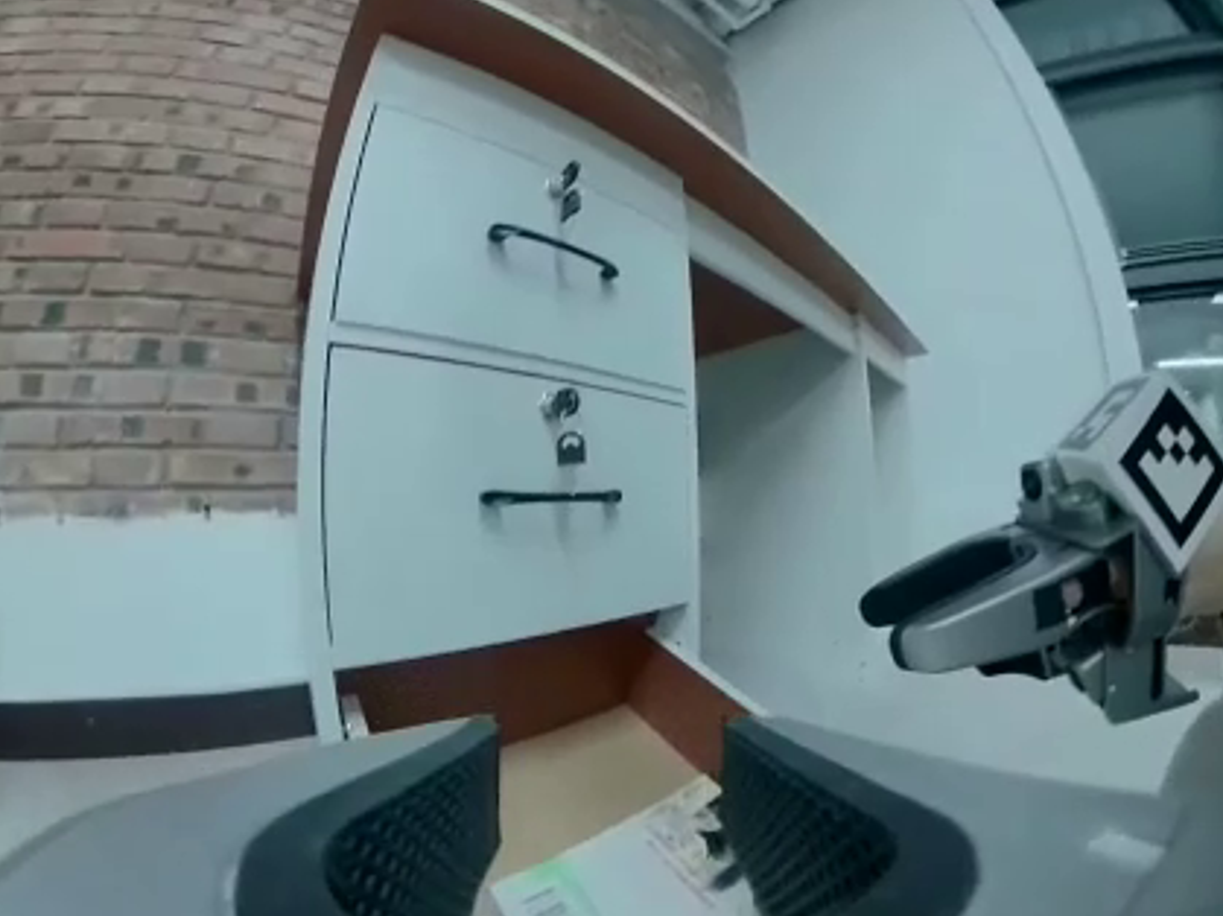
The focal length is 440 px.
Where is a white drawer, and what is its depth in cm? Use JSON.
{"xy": [424, 567], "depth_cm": 25.2}
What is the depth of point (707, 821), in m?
0.31
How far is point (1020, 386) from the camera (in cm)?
94.1
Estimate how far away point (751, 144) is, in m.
1.53
